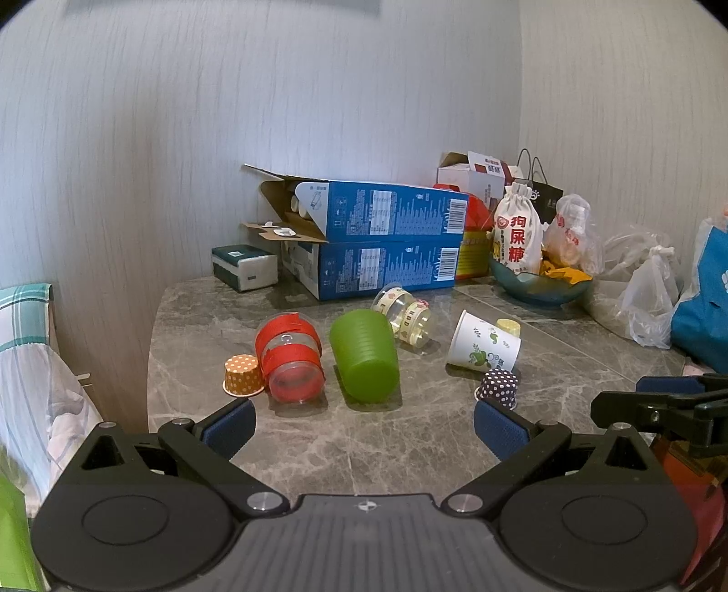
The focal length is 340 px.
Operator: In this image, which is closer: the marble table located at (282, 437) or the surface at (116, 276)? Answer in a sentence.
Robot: In this photo, of the marble table located at (282, 437) and the surface at (116, 276), the one closer to the camera is the marble table located at (282, 437).
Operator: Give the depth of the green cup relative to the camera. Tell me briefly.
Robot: The depth of the green cup is 32.1 cm.
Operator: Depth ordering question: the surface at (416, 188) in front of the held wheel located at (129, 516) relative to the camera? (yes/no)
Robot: I can't spot any held wheel.
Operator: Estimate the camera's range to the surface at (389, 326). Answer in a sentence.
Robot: The range from the camera to the surface at (389, 326) is 37.5 cm.
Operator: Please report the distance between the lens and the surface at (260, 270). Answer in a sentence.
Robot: From where the picture was taken, the surface at (260, 270) is about 61.1 cm away.
